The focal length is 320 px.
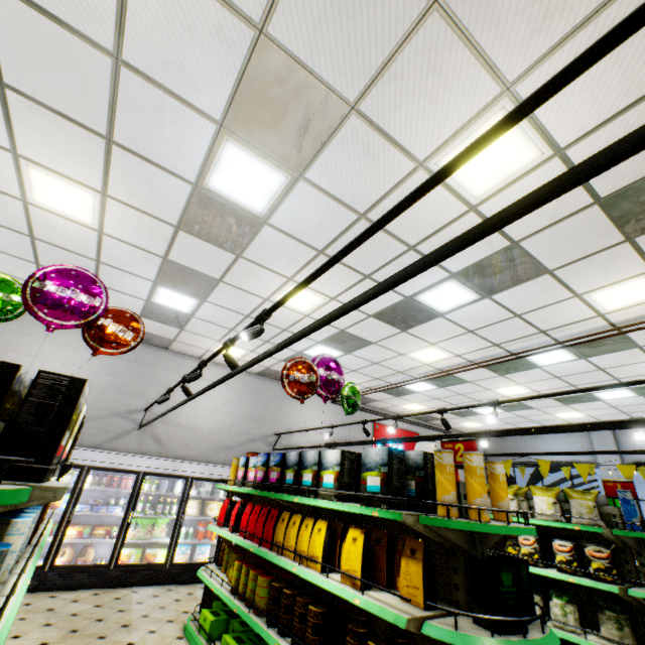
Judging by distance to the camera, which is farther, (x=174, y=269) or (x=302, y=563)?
(x=174, y=269)

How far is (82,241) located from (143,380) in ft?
14.6

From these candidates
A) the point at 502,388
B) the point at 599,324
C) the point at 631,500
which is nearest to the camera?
the point at 631,500

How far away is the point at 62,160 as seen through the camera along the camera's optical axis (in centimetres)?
362

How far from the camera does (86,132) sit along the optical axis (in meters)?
3.28

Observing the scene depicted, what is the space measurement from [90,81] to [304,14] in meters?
1.99

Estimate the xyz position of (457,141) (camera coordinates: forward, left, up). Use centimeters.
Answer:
(300, -125, 169)

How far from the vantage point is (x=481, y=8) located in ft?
7.16

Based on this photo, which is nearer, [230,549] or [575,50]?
[575,50]

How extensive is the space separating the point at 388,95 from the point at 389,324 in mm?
4160

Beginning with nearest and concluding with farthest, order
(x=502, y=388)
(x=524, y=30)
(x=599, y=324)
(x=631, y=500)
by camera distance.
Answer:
(x=524, y=30) → (x=631, y=500) → (x=599, y=324) → (x=502, y=388)

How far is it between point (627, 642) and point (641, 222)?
4.82 meters

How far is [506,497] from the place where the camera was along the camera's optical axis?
8.79ft

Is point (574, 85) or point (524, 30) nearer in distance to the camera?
point (524, 30)

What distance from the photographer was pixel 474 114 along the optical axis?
2.78 metres

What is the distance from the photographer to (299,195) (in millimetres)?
3729

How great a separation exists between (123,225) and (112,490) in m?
5.40

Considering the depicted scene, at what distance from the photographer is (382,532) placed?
291 centimetres

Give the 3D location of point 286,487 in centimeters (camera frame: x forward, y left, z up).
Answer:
(377, 42, -193)

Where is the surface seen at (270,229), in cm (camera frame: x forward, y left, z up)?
(428, 69, 124)

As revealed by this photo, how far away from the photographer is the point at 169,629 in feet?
15.4

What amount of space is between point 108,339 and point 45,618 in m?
4.56

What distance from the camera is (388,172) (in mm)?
3363
